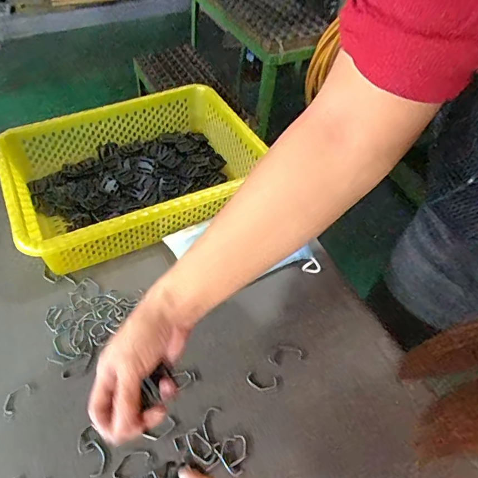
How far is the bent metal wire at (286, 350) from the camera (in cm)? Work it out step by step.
Edges: (267, 361), (305, 351)
Actual size ≈ 4.4 cm
Size in pixels = √((305 - 267)² + (361 - 351)²) = 39 px
Focal length ≈ 410 px
Distance from the camera = focal length · actual size / size in pixels = 410 · 4.4 / 39 = 46.3 cm
